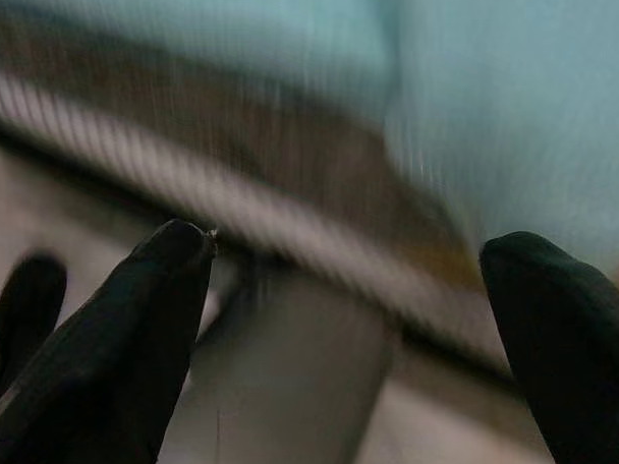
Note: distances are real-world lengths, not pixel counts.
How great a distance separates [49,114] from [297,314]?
0.428 feet

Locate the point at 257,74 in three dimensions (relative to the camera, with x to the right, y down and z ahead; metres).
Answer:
(-0.013, -0.038, 0.099)

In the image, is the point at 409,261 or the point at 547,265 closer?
the point at 547,265

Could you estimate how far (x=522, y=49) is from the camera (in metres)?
0.078

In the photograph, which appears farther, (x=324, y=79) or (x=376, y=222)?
(x=376, y=222)

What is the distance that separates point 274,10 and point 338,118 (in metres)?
0.027

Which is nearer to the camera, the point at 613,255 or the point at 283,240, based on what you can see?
the point at 613,255

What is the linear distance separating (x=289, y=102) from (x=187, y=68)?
0.032m

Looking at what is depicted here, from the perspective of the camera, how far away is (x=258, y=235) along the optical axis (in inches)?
6.93

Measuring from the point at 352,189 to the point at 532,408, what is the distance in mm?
68

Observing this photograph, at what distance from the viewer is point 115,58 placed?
120 mm

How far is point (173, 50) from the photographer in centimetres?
10.5

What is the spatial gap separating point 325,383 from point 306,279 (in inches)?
1.92

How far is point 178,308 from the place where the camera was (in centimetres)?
7.6

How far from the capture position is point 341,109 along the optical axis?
0.093 meters

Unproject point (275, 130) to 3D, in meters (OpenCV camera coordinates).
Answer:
(-0.009, -0.028, 0.114)

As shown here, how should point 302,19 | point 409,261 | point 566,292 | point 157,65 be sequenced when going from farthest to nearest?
point 409,261
point 157,65
point 302,19
point 566,292

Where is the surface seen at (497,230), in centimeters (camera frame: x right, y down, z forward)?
(4.3, 0.0, 9.4)

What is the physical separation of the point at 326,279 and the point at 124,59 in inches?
4.46

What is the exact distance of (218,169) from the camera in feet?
0.490

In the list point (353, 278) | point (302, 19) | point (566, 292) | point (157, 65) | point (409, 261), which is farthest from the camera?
point (353, 278)

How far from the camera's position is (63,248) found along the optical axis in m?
0.557

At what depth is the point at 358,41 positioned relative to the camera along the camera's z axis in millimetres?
86
